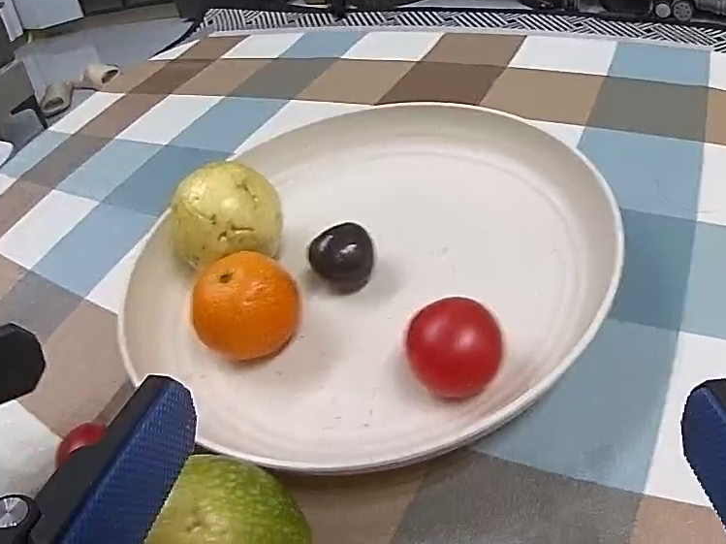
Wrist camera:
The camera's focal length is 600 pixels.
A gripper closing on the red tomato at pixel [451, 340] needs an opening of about 29 millimetres.
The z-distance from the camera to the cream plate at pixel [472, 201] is 266 millimetres.
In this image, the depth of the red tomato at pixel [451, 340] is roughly 175 millimetres.
